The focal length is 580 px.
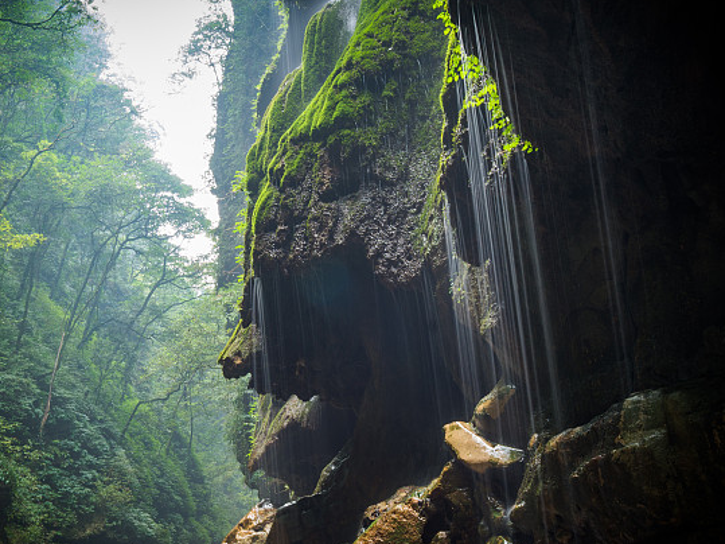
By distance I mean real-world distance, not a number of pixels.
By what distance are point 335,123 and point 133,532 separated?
2048 cm

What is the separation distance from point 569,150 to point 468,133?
1.57 metres

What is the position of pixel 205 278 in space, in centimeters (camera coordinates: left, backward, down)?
(994, -3603, 41)

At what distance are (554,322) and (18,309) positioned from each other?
28242 mm

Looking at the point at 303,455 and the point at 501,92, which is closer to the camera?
the point at 501,92

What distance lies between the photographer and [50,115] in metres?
34.2

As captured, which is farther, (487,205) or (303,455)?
(303,455)

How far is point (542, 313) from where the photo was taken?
297 inches

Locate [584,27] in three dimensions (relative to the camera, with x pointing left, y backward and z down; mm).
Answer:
(-2224, -6010, -2441)

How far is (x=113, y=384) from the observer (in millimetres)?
31637

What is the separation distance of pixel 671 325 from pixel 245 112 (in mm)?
30817

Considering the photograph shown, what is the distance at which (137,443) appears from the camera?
1174 inches

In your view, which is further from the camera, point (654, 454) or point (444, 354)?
point (444, 354)

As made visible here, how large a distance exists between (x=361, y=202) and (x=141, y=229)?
2768cm

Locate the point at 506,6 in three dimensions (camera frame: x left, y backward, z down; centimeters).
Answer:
(-150, -622, -276)

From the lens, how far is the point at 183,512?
2949 centimetres

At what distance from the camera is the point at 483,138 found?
7821 millimetres

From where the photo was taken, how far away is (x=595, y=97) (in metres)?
6.36

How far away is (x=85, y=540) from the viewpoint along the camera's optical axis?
21775 mm

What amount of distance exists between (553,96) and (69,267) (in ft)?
114

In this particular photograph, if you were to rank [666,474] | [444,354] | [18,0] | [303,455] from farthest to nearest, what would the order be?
[18,0]
[303,455]
[444,354]
[666,474]

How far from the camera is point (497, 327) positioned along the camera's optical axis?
852 cm

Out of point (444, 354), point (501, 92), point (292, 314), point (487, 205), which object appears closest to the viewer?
point (501, 92)
